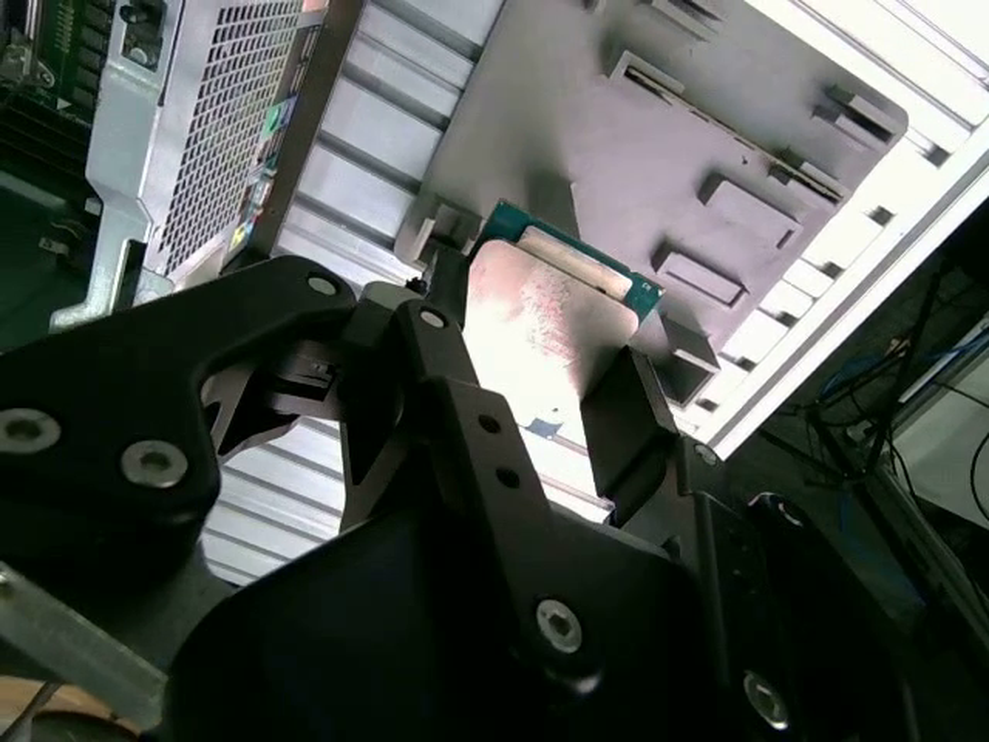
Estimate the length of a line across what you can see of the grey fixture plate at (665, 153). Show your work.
Actual size ≈ 21.5 cm
Edge pixels: (472, 83), (809, 240)
Size in the image = √((809 - 472)² + (240 - 83)²) = 372 px
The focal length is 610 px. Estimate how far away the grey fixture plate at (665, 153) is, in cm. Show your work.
Depth = focal length × actual size / size in the image = 610 × 21.5 / 372 = 35.3 cm
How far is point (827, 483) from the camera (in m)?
1.529
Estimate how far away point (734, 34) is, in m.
0.304
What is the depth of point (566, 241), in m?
0.142
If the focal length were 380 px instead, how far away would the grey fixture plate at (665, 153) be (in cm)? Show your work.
Depth = focal length × actual size / size in the image = 380 × 21.5 / 372 = 22.0 cm
